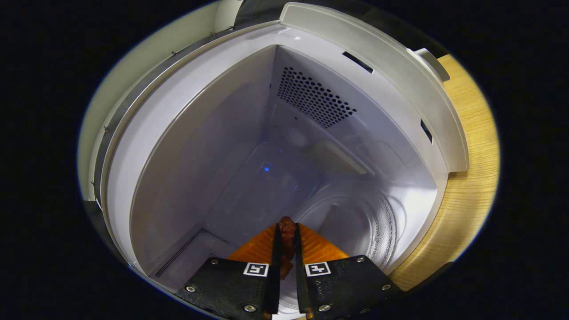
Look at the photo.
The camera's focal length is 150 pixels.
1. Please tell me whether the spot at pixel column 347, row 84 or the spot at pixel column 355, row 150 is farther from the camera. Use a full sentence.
Given the spot at pixel column 347, row 84 and the spot at pixel column 355, row 150, the farther one from the lens is the spot at pixel column 355, row 150.
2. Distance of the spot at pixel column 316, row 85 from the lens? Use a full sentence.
The spot at pixel column 316, row 85 is at a depth of 7.8 cm.
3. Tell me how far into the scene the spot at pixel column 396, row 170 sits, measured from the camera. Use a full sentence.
In camera coordinates, the spot at pixel column 396, row 170 has a depth of 10.4 cm.
